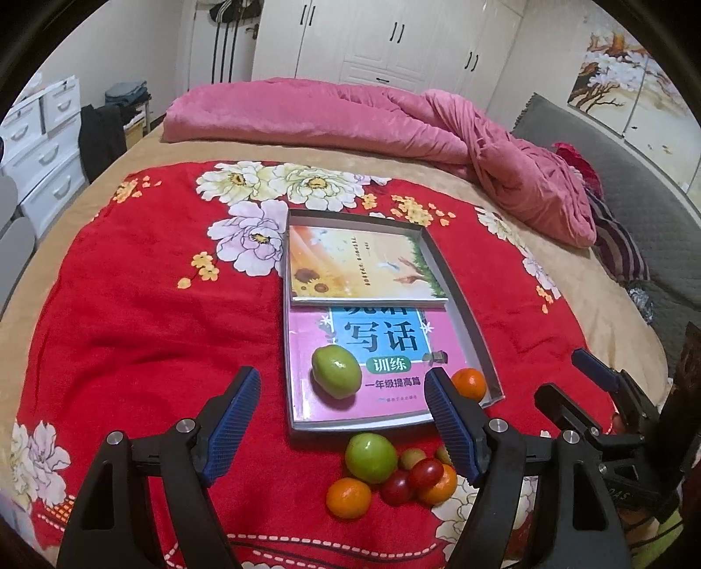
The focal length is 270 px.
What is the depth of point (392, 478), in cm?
19.7
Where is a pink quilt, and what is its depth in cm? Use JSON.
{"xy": [254, 107], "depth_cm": 55.7}
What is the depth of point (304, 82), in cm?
91.7
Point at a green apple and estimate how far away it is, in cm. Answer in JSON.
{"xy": [337, 372], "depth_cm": 22.3}
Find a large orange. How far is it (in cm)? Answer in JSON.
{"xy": [468, 380], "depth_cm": 24.4}
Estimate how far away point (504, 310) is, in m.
0.372
